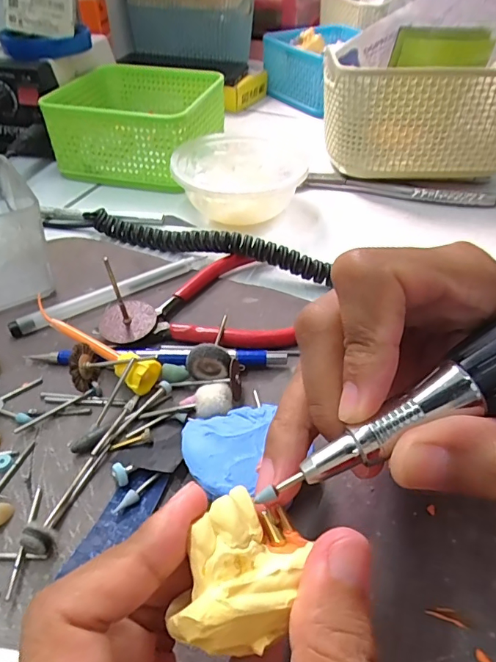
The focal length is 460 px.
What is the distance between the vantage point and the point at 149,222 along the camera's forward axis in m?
0.357

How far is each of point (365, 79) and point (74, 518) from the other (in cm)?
34.1

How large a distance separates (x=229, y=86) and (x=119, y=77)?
12.1 cm

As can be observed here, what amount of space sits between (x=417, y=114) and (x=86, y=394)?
1.045 feet

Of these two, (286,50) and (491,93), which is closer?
(491,93)

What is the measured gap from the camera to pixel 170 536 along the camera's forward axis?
0.113m

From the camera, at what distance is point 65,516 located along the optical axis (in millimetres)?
189

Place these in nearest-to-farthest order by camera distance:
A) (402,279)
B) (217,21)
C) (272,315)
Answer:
(402,279)
(272,315)
(217,21)

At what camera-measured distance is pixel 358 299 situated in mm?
126

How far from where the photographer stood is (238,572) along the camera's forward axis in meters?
0.113

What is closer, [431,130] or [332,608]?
[332,608]

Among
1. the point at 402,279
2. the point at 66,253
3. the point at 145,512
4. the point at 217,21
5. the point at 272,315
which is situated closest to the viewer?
the point at 402,279

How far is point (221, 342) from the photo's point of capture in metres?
0.257

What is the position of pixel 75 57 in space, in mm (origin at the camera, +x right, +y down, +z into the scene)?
(-155, -247, 412)

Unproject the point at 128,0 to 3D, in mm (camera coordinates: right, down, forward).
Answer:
(-156, -429, 593)

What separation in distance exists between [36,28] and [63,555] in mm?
414

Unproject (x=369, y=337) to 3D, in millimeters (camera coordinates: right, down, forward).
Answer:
(34, 2, 126)

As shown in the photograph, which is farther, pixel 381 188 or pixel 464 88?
pixel 381 188

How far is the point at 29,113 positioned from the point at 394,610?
0.456m

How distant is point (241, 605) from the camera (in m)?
0.106

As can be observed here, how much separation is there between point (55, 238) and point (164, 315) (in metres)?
0.134

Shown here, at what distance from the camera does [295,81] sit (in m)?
0.523

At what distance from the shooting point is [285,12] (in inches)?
29.27
